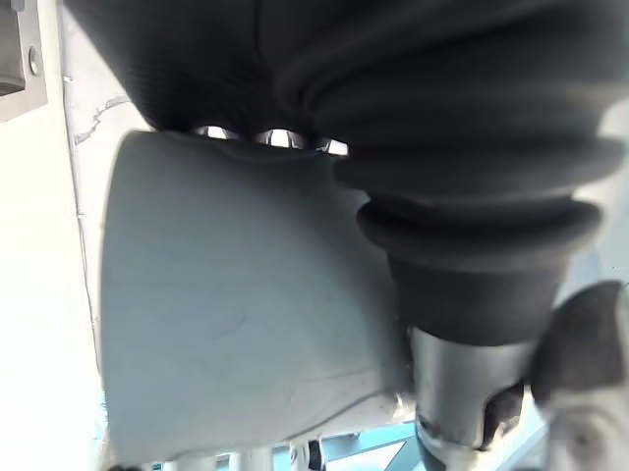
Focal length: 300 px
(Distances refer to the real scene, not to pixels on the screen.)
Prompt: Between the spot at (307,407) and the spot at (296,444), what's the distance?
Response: 1.0 centimeters

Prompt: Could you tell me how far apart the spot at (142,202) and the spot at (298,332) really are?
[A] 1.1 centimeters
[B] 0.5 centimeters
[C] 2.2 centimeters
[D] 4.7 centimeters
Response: [D] 4.7 centimeters

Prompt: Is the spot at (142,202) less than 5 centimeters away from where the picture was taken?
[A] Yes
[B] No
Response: [B] No

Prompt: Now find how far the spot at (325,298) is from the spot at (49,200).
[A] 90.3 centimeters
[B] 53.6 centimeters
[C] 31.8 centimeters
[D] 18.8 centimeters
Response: [B] 53.6 centimeters

